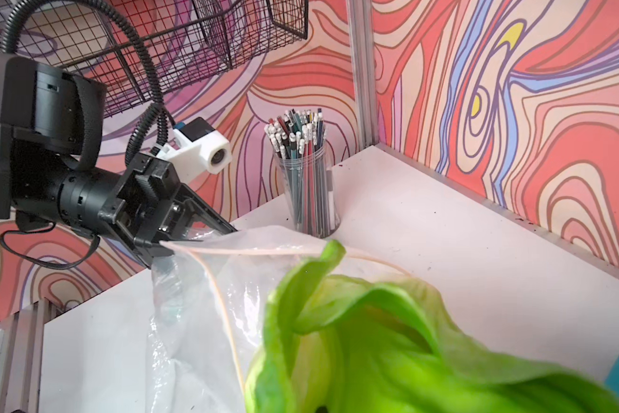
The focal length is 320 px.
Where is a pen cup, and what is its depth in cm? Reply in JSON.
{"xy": [304, 171], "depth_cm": 47.3}
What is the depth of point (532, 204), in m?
0.516
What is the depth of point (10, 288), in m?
0.516
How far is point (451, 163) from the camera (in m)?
0.622
